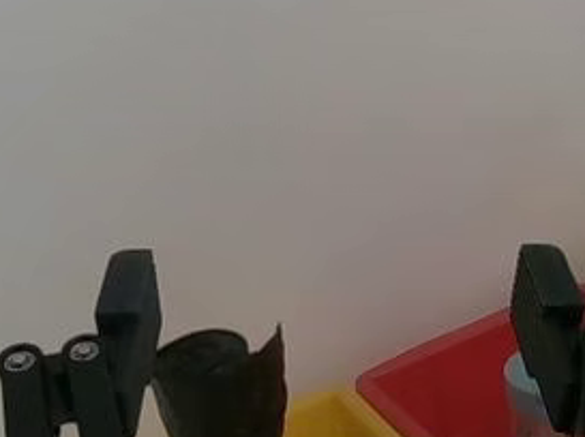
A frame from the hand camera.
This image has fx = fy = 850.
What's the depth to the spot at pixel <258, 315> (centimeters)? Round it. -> 55 centimeters
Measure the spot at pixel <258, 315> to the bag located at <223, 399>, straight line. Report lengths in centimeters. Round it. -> 19 centimeters
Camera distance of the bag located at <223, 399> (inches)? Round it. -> 14 inches
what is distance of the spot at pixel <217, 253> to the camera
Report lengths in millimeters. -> 529 millimeters
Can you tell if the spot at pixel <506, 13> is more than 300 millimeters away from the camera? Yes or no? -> Yes
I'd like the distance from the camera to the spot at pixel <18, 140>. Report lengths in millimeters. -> 465 millimeters
